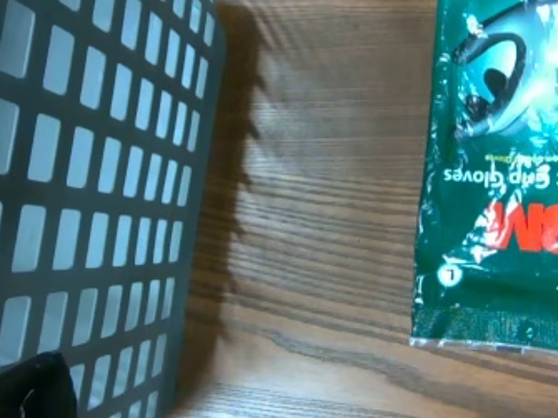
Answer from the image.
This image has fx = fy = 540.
Q: How far is it, along the gripper's heading, from the fingertips to the packet, in metres? Tell me briefly.
A: About 0.221 m along the axis.
Q: How far do I need to slide sideways to line up with the packet, in metres? Tell me briefly.
A: About 0.124 m right, I think.
